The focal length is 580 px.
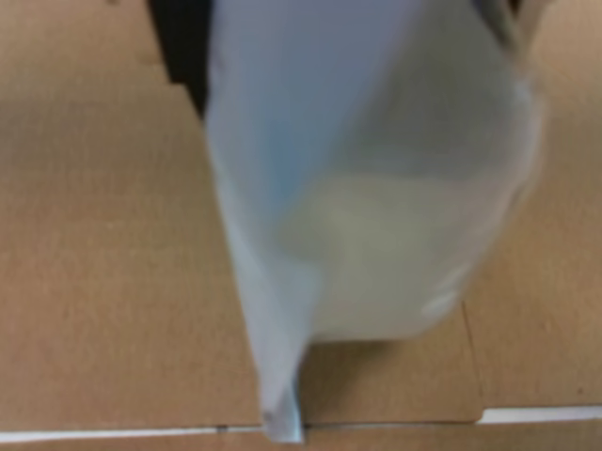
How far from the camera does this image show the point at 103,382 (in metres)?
0.095

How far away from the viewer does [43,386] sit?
0.094m

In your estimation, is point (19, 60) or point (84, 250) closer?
point (84, 250)

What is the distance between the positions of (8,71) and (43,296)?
0.198ft

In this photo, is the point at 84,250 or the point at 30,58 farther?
the point at 30,58

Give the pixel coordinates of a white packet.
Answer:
(377, 206)

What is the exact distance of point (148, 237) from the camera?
0.110 meters

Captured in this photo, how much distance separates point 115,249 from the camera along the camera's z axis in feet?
0.356

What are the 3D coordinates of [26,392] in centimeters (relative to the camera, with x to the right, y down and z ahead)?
(-4.4, 2.7, 9.3)

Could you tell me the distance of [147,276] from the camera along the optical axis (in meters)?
0.106

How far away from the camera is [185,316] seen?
0.334 ft

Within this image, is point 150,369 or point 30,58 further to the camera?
point 30,58

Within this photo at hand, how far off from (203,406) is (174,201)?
0.041 meters

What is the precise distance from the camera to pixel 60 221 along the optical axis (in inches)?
4.39

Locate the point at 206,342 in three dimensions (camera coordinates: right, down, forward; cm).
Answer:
(-1.7, 2.0, 9.9)

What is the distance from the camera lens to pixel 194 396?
3.71 inches

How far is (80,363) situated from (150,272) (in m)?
0.019
